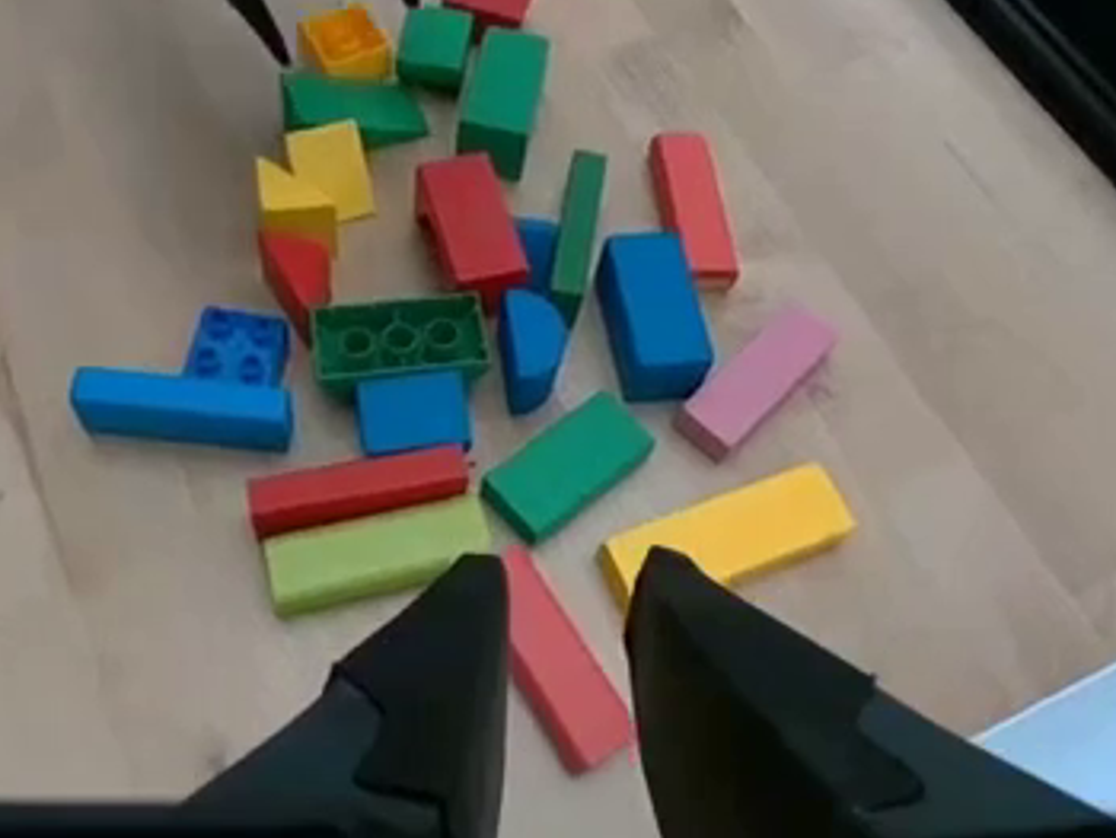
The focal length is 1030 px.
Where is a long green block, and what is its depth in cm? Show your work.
Pixel: (508, 74)
Edges: (462, 93), (537, 110)
Size in the image = √((537 - 462)² + (110 - 93)²) = 77 px
Actual size ≈ 3.2 cm
Distance = focal length × actual size / size in the image = 1030 × 3.2 / 77 = 42.8 cm
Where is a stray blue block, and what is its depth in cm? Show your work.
Pixel: (648, 297)
Edges: (632, 235), (673, 395)
Size in the image = √((673 - 632)² + (395 - 235)²) = 165 px
Actual size ≈ 6.6 cm
Distance = focal length × actual size / size in the image = 1030 × 6.6 / 165 = 41.2 cm
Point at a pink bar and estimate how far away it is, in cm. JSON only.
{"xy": [763, 374], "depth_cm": 40.0}
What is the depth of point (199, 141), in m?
0.449
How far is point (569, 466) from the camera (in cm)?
37.3
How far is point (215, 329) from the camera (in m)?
0.380
